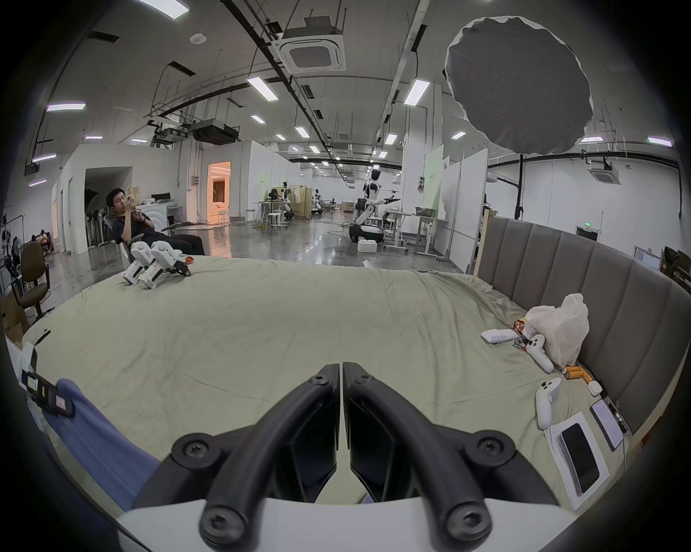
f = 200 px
Along the optical axis, what's the offset from the surface at [406, 315] to the surface at [262, 254]? Roughly is fine. Reply in plain English.
Something like 255 cm.
In this picture, how far from the camera is the surface at [343, 202]? Roughly is fine. Reply in plain English.
That's 677 cm.
What is the range offset of the surface at [206, 228] behind the surface at [257, 338]? Roughly is fine. Reply in plain English.
The surface at [206, 228] sits 468 cm further back.
Where along the depth axis is the surface at [210, 318], counting from the camera? Roughly is fine. Reply in plain English.
Roughly 48 cm.
Estimate the distance that separates the surface at [406, 315] and the surface at [262, 254]. Roughly is fine. Reply in plain English.
Around 301 cm, point to point.
At what distance from the camera does the surface at [183, 261] appear? Roughly is fine. Reply in plain English.
Depth: 80 cm.
